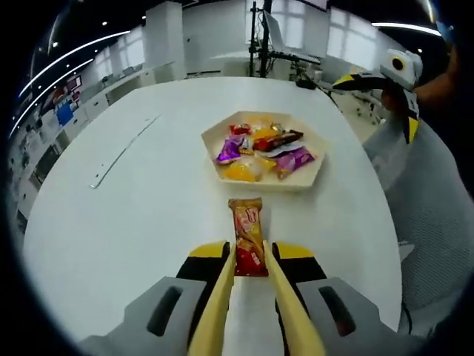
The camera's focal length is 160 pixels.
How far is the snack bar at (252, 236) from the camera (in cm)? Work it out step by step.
Real size ~ 2.4 cm
Opposite edges: (236, 238), (262, 236)
Apparent size = sqrt((262 - 236)**2 + (238 - 236)**2) = 26 px
Depth = focal length * real size / apparent size = 160 * 2.4 / 26 = 14.8 cm
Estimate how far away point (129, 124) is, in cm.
38.5
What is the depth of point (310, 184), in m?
0.187
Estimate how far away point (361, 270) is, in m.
0.135
